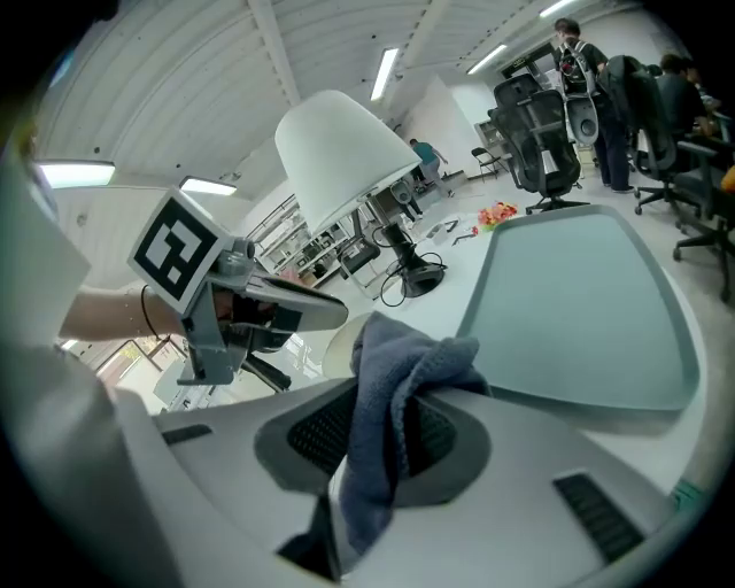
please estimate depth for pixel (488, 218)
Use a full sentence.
From where the picture was taken, pixel (488, 218) is about 524 mm away.
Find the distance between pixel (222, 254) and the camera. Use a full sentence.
Pixel (222, 254) lies at roughly 107 mm from the camera.
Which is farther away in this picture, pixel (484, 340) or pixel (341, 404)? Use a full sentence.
Of the two, pixel (484, 340) and pixel (341, 404), the farther is pixel (484, 340).
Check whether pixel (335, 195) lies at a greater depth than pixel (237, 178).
no
